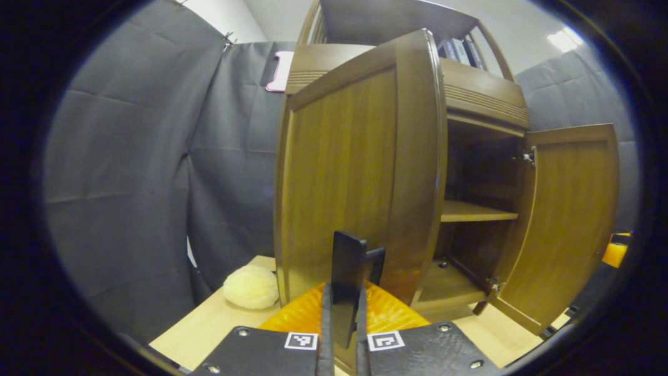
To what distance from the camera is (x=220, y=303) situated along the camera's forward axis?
0.450 m

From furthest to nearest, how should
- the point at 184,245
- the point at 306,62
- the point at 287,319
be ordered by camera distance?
the point at 184,245 > the point at 306,62 > the point at 287,319

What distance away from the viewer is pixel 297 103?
298 millimetres

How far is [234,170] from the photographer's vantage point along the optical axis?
79.2 centimetres

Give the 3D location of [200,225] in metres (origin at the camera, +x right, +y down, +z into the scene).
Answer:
(-0.600, 0.196, 0.745)

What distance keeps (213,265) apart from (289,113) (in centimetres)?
88.5

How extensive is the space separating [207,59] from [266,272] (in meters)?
1.121

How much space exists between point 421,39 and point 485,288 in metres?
0.670

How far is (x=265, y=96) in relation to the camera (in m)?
0.824

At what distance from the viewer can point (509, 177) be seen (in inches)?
15.01

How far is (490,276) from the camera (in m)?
0.393

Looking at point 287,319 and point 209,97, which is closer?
point 287,319

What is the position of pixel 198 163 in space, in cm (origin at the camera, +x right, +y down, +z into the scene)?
(-59.6, -11.7, 73.5)

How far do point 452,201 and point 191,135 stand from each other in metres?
1.074

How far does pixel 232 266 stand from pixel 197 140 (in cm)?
68.2

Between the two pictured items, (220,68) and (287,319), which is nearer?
(287,319)

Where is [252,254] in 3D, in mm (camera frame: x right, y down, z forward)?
(-385, 353, 842)

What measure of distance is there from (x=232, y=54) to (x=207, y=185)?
0.826 metres

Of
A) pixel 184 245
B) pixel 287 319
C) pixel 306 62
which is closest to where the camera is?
pixel 287 319

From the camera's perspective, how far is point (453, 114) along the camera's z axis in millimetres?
323

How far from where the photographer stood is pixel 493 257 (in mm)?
409

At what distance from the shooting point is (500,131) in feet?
1.062

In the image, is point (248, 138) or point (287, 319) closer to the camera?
point (287, 319)
